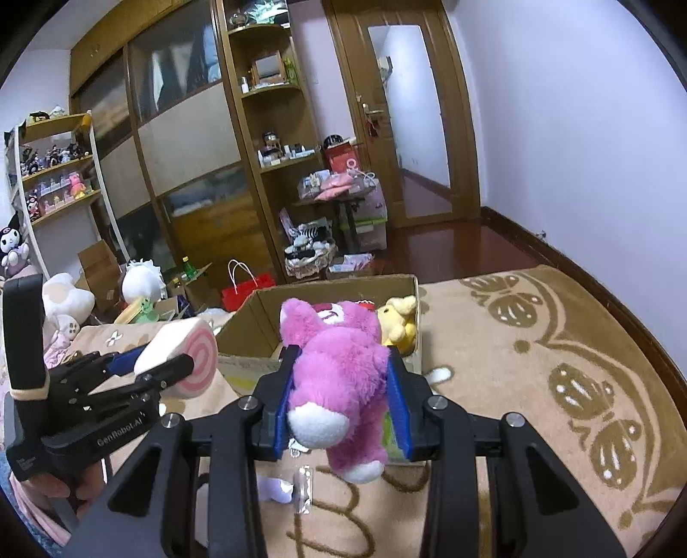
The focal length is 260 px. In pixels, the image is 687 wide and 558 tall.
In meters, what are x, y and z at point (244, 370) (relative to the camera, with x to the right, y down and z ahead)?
(-0.112, 0.098, 0.277)

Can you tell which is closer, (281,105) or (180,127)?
(180,127)

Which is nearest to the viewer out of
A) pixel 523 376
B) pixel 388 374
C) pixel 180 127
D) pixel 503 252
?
pixel 388 374

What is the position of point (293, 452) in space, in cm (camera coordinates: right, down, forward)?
(-5.8, 19.6, 26.3)

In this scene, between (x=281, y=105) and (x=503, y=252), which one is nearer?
(x=281, y=105)

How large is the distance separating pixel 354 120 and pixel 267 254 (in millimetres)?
1111

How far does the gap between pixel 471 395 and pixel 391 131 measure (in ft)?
6.16

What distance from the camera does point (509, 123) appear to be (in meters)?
1.20

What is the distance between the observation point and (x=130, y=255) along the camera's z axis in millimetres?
1493

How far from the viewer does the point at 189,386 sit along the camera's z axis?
0.599ft

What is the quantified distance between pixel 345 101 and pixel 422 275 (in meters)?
1.31

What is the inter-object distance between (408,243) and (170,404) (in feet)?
5.68

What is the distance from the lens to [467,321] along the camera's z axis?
1.247 feet

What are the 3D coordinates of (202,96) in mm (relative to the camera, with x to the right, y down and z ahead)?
(-748, -1010, 1007)

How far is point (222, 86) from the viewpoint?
98.7 centimetres

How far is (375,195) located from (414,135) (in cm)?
72.2

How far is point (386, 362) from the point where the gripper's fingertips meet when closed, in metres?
0.03

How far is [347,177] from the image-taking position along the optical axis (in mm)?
1152

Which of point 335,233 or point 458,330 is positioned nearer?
point 458,330

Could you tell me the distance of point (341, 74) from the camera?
56.63 inches

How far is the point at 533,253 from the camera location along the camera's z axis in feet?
4.37

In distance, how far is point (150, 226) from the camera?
4.748ft

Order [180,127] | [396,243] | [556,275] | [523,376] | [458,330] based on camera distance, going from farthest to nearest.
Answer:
[396,243] > [180,127] > [556,275] > [458,330] > [523,376]

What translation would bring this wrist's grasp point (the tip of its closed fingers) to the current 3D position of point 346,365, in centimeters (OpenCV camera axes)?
(0.0, -0.5, -3.0)

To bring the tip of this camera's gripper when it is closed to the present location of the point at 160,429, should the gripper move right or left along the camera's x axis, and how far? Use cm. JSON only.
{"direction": "left", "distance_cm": 5.5}

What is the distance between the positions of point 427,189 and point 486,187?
503 millimetres

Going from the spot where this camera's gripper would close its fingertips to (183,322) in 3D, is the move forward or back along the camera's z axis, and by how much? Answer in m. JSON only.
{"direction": "forward", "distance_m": 0.077}
